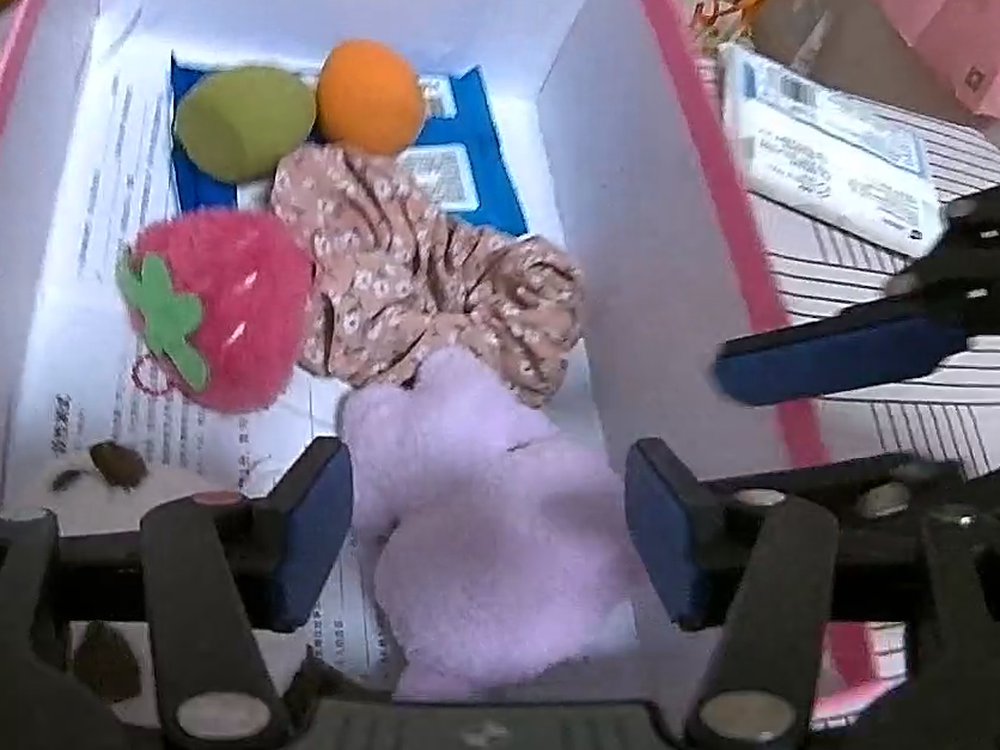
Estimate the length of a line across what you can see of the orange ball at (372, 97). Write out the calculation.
Real size ~ 4.2 cm
Edges: (319, 81), (425, 113)
Size in pixels = sqrt((425 - 319)**2 + (113 - 81)**2) = 111 px
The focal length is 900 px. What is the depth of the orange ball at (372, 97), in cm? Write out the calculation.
Depth = focal length * real size / size in pixels = 900 * 4.2 / 111 = 34.1 cm
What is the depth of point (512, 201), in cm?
35.7
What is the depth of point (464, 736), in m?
0.06
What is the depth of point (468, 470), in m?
0.25
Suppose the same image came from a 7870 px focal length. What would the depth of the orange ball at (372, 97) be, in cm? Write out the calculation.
Depth = focal length * real size / size in pixels = 7870 * 4.2 / 111 = 297.8 cm
